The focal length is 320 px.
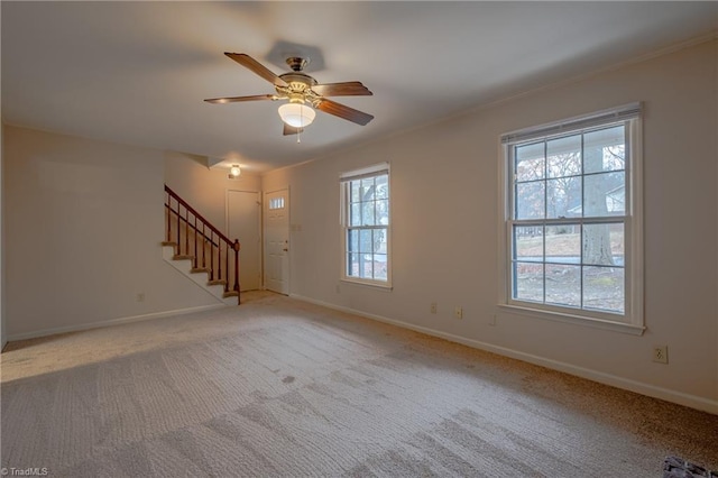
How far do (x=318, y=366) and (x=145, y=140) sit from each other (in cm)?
376

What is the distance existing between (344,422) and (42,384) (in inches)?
98.2

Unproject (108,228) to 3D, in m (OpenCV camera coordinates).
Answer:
(-3.36, -0.14, 4.34)

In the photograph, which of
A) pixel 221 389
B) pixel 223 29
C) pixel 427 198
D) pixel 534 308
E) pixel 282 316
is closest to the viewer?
pixel 223 29

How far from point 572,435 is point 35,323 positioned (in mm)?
5467

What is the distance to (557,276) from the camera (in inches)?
112

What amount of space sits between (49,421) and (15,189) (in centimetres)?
314

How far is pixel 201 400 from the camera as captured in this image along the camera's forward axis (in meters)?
2.35

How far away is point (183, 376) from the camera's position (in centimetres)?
273

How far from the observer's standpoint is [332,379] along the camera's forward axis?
2.64 metres

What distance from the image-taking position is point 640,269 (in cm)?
239

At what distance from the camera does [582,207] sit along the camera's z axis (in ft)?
8.82

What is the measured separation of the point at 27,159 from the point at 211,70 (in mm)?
3121

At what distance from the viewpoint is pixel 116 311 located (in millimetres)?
4379

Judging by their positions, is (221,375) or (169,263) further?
(169,263)

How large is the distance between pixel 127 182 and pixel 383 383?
437cm

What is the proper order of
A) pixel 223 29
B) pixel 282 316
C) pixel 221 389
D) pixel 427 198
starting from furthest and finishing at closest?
1. pixel 282 316
2. pixel 427 198
3. pixel 221 389
4. pixel 223 29

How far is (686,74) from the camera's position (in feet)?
7.25

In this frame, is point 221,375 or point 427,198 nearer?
point 221,375

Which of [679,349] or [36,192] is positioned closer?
[679,349]

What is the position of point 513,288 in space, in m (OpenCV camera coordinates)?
(1.48, 0.48, 3.11)

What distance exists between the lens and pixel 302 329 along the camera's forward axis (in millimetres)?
4016

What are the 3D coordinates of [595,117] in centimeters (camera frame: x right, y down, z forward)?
(187, -96, 256)
